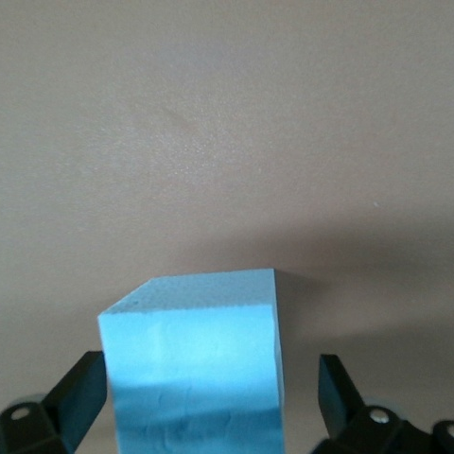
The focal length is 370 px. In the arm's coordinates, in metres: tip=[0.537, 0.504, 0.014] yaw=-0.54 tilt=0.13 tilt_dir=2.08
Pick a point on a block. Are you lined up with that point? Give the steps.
Block: at (192, 349)
Spot straight below the gripper: (215, 361)
Gap right in the picture ≈ 0.002 m
Gap up in the picture ≈ 0.024 m
Picture right, in the arm's axes = (cos(yaw), sin(yaw)) = (cos(-0.54), sin(-0.54)) = (0.858, -0.514)
Picture up, in the arm's axes = (-sin(yaw), cos(yaw)) = (0.514, 0.858)
Move = gap right × picture right + gap up × picture up = 0.002 × (0.858, -0.514) + 0.024 × (0.514, 0.858) = (0.014, 0.020) m
New position = tip + move = (0.537, 0.504) + (0.014, 0.020) = (0.551, 0.524) m
Length of the move = √(0.014² + 0.020²) = 0.024 m
Lined up (within 0.02 m)? 0.024 ≥ 0.02, so no
